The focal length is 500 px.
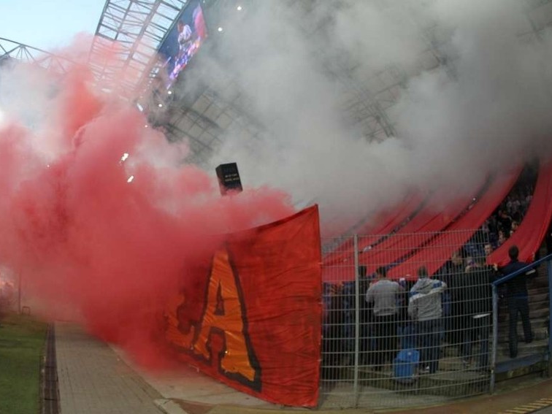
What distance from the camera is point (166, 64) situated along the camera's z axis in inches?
693

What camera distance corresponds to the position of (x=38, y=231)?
988cm

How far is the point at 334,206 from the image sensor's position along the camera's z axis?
31.6 feet

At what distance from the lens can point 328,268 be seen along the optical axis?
5051 millimetres

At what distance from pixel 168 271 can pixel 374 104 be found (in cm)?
534

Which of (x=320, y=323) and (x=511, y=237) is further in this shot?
(x=511, y=237)

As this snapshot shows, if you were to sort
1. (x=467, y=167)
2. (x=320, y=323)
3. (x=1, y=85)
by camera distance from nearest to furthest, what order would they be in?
(x=320, y=323), (x=467, y=167), (x=1, y=85)

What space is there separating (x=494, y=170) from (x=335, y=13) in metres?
3.95

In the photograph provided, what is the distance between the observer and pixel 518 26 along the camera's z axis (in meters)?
7.54

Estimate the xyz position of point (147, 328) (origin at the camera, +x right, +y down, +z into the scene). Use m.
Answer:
(-2.15, 2.05, 8.36)

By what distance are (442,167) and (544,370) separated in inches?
168

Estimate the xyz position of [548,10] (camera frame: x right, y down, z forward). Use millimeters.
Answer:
(4184, -3016, 7816)

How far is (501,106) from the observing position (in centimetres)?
824

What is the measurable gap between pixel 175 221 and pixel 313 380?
360 centimetres

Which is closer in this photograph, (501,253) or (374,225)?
(501,253)

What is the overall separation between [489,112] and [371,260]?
14.4ft

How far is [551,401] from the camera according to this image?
4551 millimetres

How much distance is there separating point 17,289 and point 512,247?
14137 mm

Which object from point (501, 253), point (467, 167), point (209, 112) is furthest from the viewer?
point (209, 112)

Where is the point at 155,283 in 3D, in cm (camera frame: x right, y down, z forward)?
(-190, 120, 782)

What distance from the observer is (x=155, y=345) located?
8038 millimetres

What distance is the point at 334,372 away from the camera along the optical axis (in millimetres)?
4939

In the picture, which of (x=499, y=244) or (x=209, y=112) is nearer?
(x=499, y=244)
